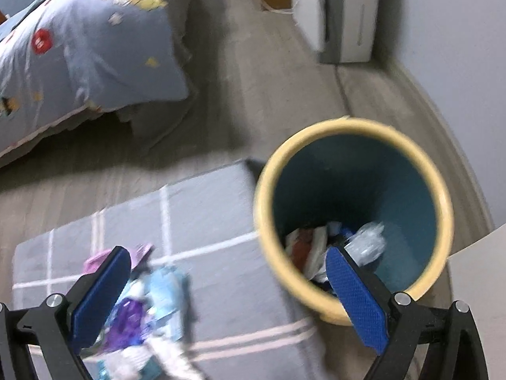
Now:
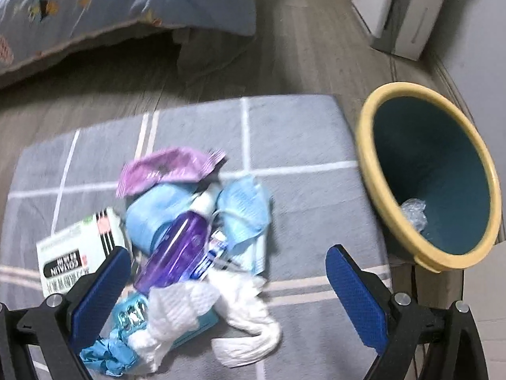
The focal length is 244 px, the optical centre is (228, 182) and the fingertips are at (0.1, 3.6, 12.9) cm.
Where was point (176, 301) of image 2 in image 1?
[121, 361]
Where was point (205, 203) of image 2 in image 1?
[138, 289]
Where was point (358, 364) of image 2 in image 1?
out of view
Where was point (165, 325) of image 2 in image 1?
[120, 376]
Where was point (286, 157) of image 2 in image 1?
[200, 238]
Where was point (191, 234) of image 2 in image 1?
[132, 313]
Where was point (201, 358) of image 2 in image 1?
out of view
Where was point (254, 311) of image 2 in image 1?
[181, 366]
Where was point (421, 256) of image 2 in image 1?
[326, 315]
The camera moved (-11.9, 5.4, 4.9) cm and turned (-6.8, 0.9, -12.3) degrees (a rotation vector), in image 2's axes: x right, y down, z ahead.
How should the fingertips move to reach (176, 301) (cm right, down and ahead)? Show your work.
In image 1: (121, 361)
Lens distortion: too large to triangulate
Depth by eye ≈ 16.7 cm
Right of the camera ≈ -3.9 cm
Down from the camera ≈ 9.0 cm
From the fingertips = (right, down, depth) - fingertips = (-3.9, 9.0, 16.7) - (0.1, 3.6, 12.9) = (-4.0, 5.4, 3.8) cm
Between the fingers? no
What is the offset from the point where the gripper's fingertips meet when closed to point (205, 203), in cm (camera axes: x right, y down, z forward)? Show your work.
In image 1: (138, 289)
Lens distortion: too large to triangulate
Depth by eye ≈ 23.2 cm
Right of the camera = (x - centre x) * depth / focal length = (205 - 228) * 23.2 / 244 = -2.2 cm
Down from the camera = (y - centre y) * depth / focal length = (203 - 182) * 23.2 / 244 = 2.0 cm
From the fingertips = (right, down, depth) - fingertips = (-2.2, 2.0, 23.2) - (0.1, 3.6, 12.9) = (-2.3, -1.6, 10.3) cm
Between the fingers? no
